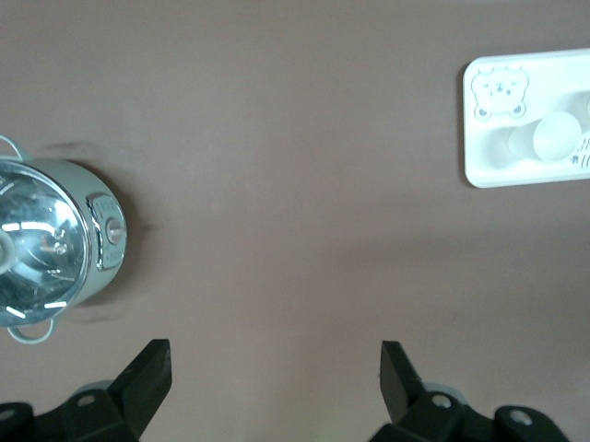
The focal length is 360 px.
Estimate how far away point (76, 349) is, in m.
0.662
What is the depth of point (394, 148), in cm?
63.2
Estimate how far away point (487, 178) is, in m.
0.642
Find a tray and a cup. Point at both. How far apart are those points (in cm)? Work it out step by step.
Tray: pixel (479, 152), depth: about 63.5 cm
Cup: pixel (553, 138), depth: about 57.2 cm
Difference in the image plane: about 8.9 cm
Depth difference = 63.5 - 57.2 = 6.3 cm
Straight-line distance = sqrt(difference in the image plane^2 + depth difference^2) = sqrt(8.9^2 + 6.3^2) = 10.9 cm
